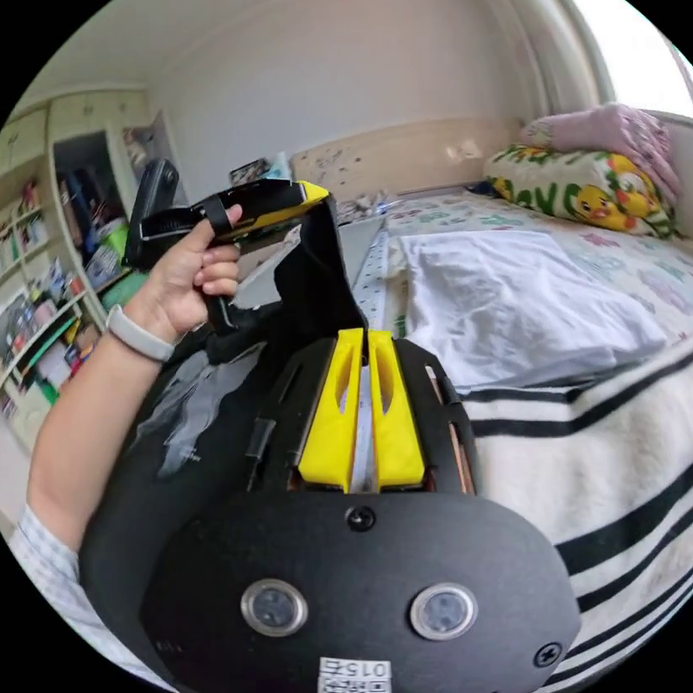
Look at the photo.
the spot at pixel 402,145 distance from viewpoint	62 in.
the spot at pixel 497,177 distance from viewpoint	41 in.
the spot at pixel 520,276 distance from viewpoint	11 in.
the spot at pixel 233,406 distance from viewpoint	13 in.
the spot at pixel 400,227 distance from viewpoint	39 in.
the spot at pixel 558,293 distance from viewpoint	9 in.
